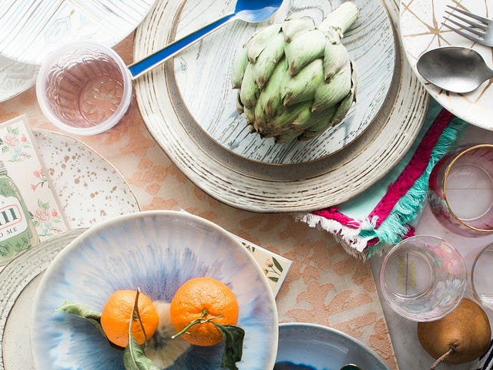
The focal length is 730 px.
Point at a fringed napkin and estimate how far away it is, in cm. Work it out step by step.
Position in the image: (391, 193)
Edges: (343, 246), (460, 120)
Apparent size = sqrt((460 - 343)**2 + (246 - 120)**2) = 172 px
True size ~ 14.2 cm
Depth = focal length * true size / apparent size = 730 * 14.2 / 172 = 60.3 cm
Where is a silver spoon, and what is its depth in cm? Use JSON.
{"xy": [478, 73], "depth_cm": 59.2}
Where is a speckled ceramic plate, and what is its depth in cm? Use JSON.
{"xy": [77, 203], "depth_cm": 62.1}
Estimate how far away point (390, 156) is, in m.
0.598
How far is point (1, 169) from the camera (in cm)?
60.7
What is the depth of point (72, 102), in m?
0.630
